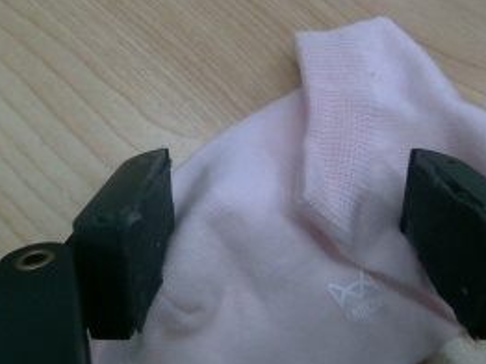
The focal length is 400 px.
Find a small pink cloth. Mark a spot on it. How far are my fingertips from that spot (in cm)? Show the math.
Where the fingertips would meet: at (289, 181), depth ≈ 11.2 cm
Small pink cloth: at (297, 299), depth ≈ 8.4 cm
Ahead = object depth - fingertip depth = 8.4 - 11.2 = -2.8 cm
Right of the fingertips ≈ 0.0 cm
Down from the fingertips ≈ 2.3 cm
Distance = sqrt(ahead^2 + right^2 + down^2) = sqrt((-2.8)^2 + 0.0^2 + 2.3^2) = 3.6 cm
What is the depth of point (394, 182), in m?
0.092
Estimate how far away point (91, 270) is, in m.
0.065
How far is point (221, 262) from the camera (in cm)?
8.5
